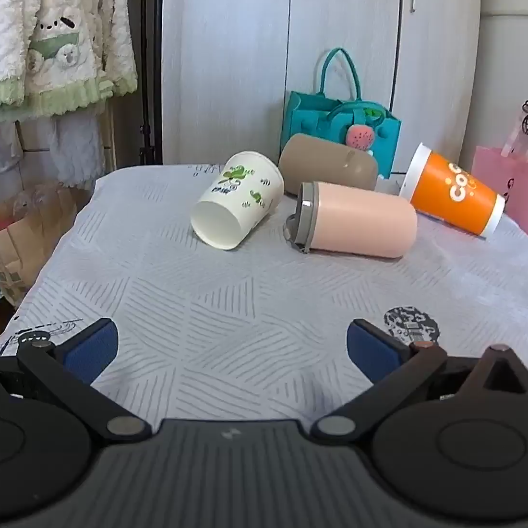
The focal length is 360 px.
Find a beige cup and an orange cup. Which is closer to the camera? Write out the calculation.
Beige cup: at (246, 189), depth ≈ 31.9 cm
Orange cup: at (436, 185), depth ≈ 38.4 cm
Comparison: 31.9 < 38.4
Closer: beige cup
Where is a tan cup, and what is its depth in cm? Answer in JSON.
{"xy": [308, 159], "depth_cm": 39.5}
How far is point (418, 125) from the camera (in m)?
1.037
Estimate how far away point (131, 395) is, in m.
0.186
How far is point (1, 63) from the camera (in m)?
0.441
